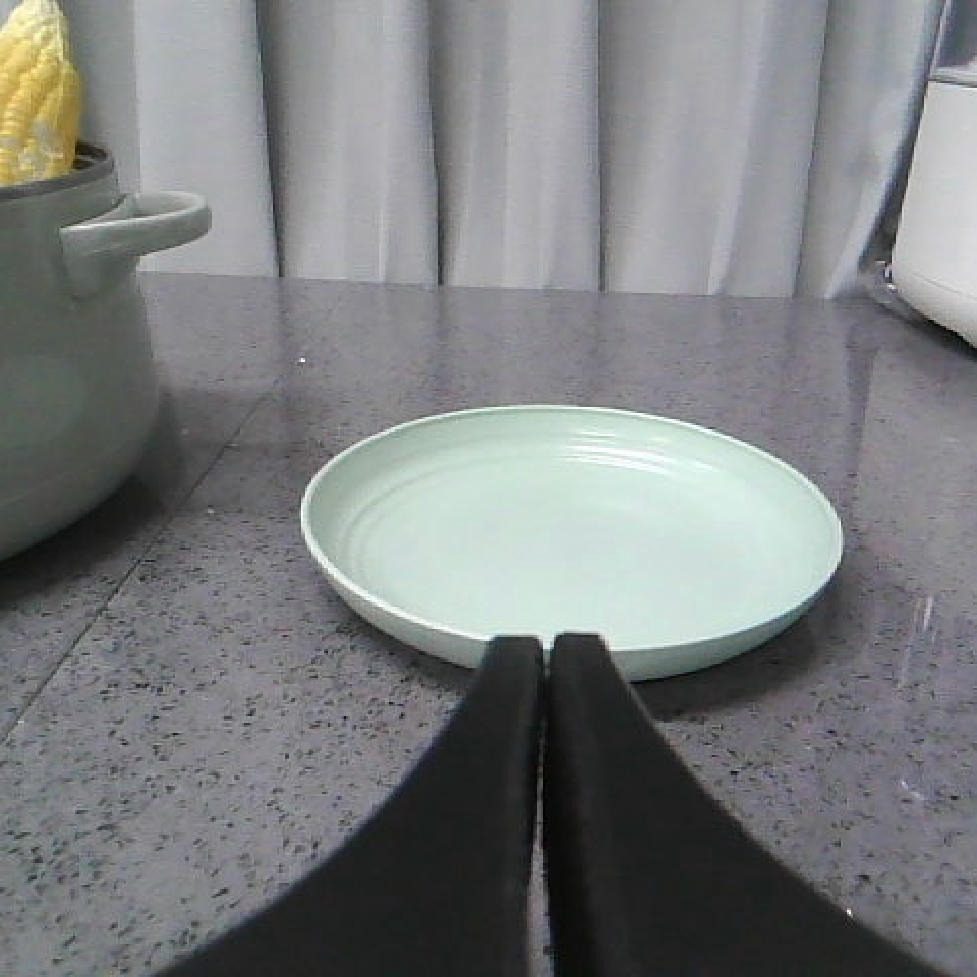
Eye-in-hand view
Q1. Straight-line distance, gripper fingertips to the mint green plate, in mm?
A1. 284

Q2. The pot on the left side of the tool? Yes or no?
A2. yes

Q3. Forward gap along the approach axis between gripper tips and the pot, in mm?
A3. 224

